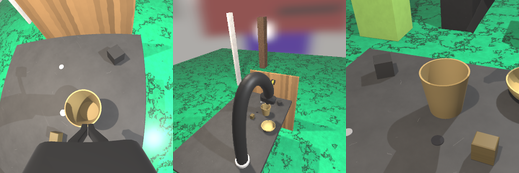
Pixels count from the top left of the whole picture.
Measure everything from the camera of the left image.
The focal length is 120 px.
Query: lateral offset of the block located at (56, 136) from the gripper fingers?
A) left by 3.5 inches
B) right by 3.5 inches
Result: A
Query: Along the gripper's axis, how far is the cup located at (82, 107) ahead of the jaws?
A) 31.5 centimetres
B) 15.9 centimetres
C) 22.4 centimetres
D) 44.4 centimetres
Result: B
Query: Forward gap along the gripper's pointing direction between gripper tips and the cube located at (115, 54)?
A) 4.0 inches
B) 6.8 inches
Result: B
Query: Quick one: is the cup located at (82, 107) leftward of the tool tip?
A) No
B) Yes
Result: B
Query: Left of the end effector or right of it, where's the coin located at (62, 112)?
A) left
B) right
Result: A
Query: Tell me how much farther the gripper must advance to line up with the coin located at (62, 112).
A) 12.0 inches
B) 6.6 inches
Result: B
